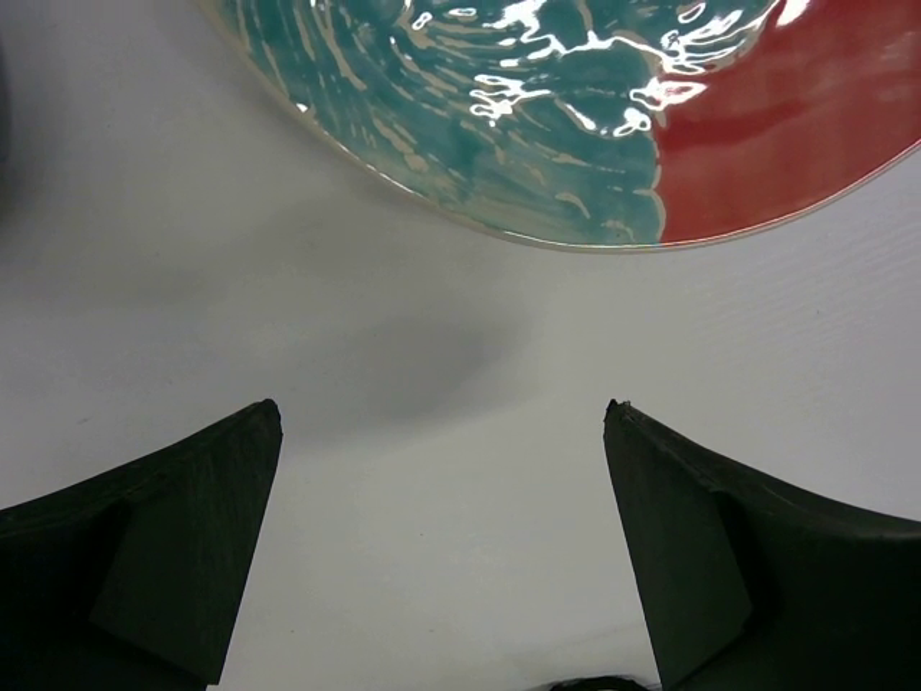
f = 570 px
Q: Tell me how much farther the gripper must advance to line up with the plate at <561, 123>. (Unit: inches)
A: 2.0 inches
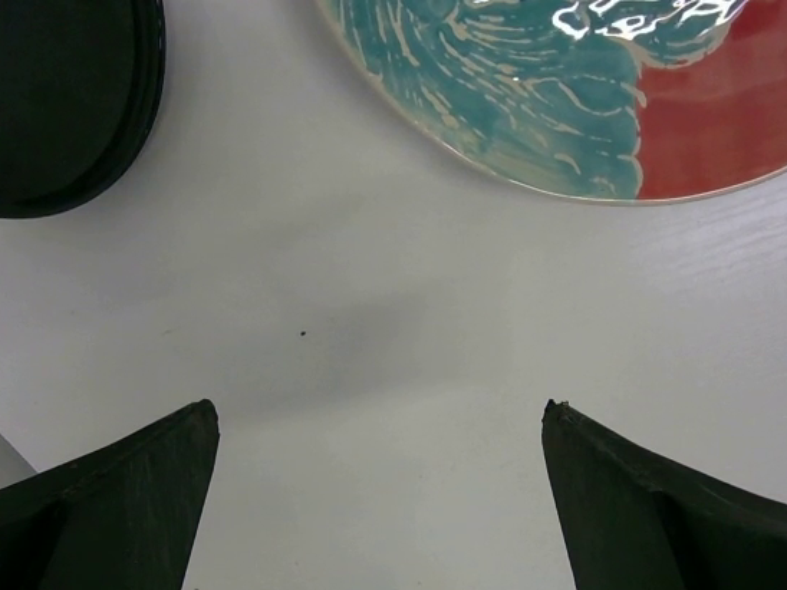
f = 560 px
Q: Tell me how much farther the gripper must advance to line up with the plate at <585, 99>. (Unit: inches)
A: 3.8 inches
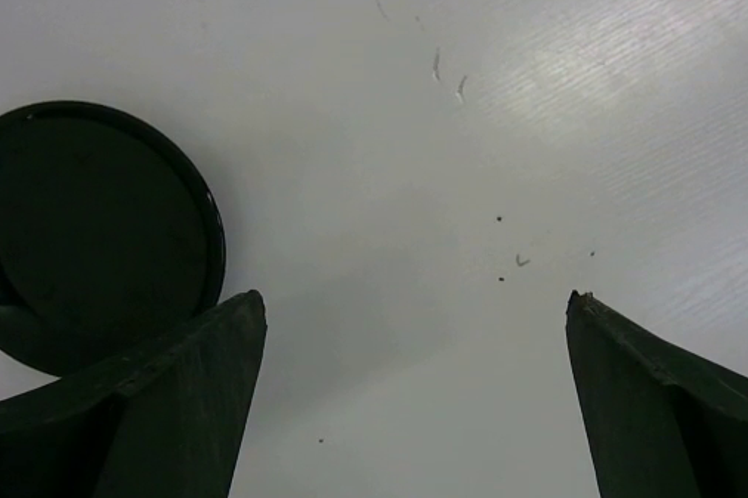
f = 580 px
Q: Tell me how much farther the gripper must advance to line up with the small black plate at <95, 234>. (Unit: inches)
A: 4.7 inches
